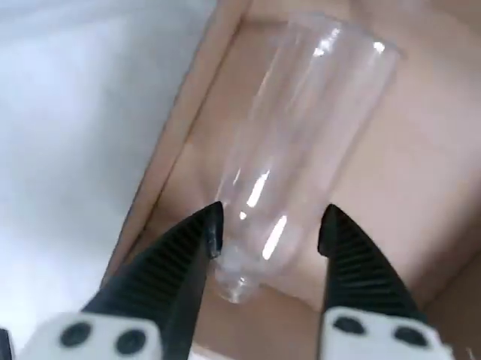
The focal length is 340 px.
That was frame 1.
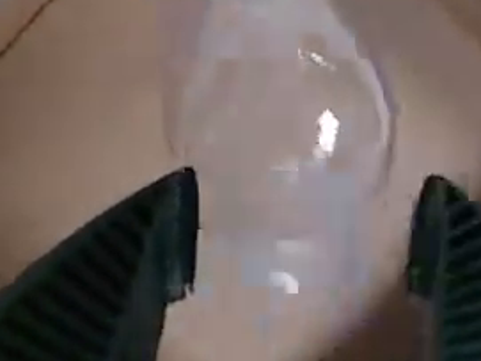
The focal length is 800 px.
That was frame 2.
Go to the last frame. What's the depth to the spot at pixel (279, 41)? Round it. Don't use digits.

Twenty-two centimetres

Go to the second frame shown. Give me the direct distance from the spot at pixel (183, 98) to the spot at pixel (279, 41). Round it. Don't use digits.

Three centimetres

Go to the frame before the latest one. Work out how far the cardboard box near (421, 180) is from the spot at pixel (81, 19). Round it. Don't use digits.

Seventeen centimetres

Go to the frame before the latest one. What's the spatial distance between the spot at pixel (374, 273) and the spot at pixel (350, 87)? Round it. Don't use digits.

Nine centimetres

